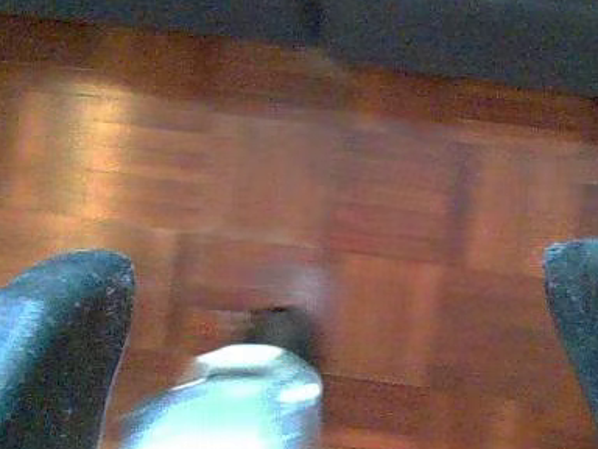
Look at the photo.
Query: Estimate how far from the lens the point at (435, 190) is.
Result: 26.2in
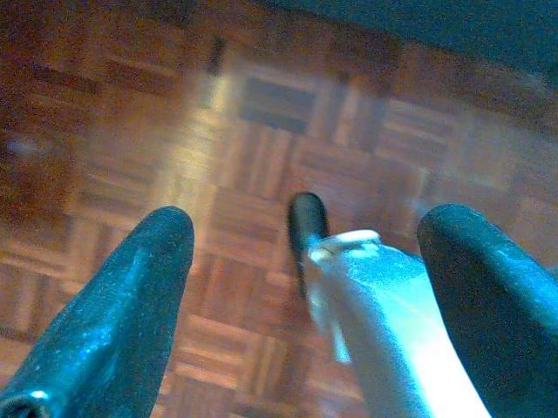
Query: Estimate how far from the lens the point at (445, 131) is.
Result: 24.7in
